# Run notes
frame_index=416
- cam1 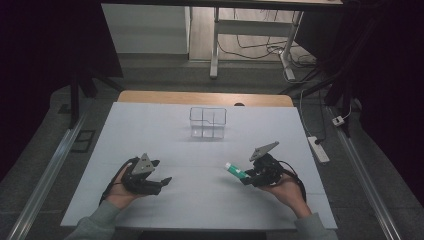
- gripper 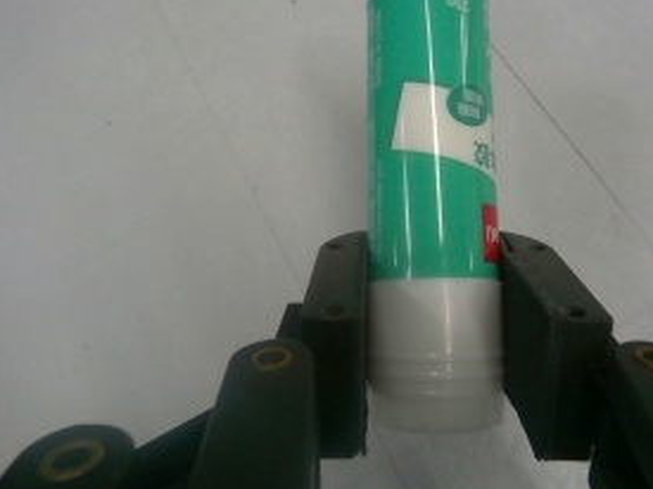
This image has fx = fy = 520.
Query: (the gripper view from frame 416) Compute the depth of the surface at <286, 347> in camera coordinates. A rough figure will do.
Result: About 7 centimeters from the camera.
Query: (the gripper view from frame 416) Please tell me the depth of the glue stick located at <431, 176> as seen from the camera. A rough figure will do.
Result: It's about 8 centimeters away.
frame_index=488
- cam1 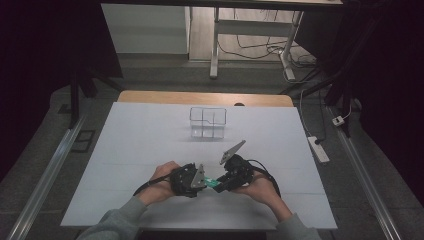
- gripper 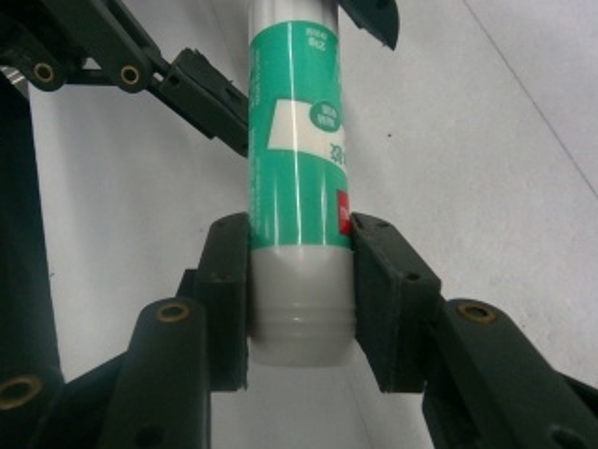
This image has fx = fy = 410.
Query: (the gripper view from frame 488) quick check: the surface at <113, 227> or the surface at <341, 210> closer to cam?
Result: The surface at <341, 210>, it seems.
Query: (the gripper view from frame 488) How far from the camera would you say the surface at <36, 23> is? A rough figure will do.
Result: The camera is 10 centimeters from the surface at <36, 23>.
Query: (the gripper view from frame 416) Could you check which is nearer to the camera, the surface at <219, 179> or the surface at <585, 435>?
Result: Looks like the surface at <585, 435>.
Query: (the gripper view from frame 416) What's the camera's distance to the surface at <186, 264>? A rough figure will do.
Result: Depth: 17 centimeters.
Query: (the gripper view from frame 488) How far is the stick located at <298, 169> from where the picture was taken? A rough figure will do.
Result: 8 centimeters from the camera.
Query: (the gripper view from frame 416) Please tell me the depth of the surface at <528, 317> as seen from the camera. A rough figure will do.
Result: I'd say 7 centimeters.
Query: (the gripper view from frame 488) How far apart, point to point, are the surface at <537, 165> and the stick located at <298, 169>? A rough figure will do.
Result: Straight line: 10 centimeters.
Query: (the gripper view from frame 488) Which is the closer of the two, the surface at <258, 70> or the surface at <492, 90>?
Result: The surface at <258, 70> is the nearer one.
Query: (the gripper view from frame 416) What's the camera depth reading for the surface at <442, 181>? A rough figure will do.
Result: I'd say 8 centimeters.
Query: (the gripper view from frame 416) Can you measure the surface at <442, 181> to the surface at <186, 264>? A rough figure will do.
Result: Estimated: 11 centimeters.
